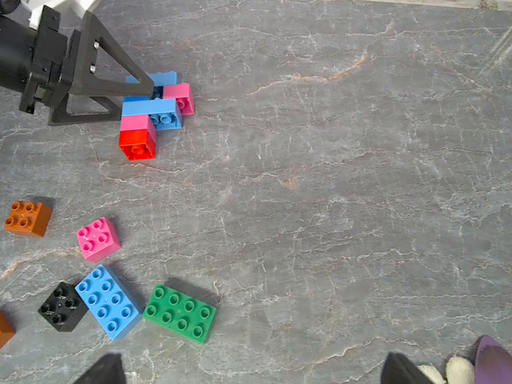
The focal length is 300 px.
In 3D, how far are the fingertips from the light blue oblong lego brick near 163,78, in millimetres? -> Approximately 364 millimetres.
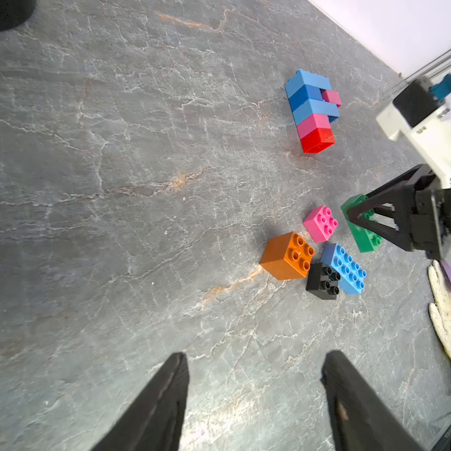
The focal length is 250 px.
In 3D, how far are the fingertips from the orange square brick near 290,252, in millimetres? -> Approximately 154 millimetres.
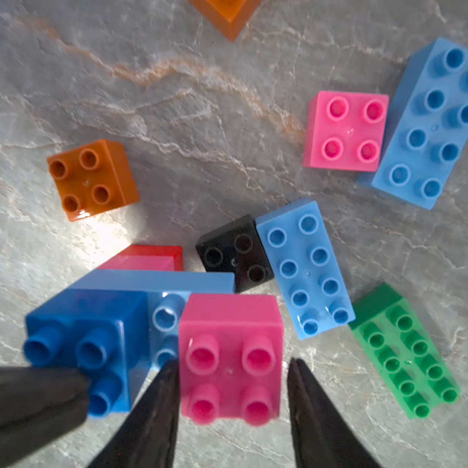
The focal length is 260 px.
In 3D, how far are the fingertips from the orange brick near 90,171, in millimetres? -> Approximately 108 millimetres.
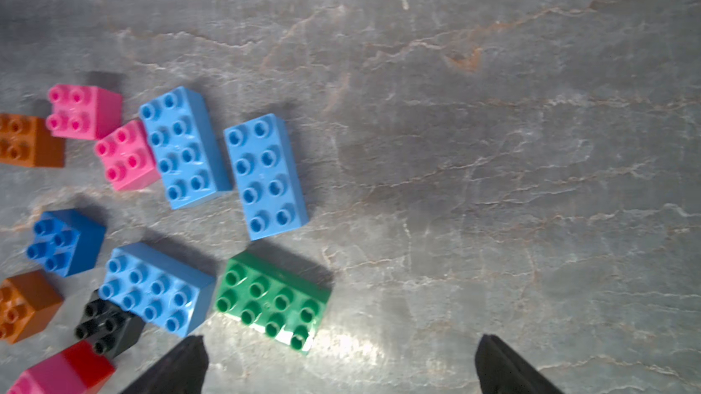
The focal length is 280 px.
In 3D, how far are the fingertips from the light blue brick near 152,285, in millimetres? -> Approximately 138 millimetres.
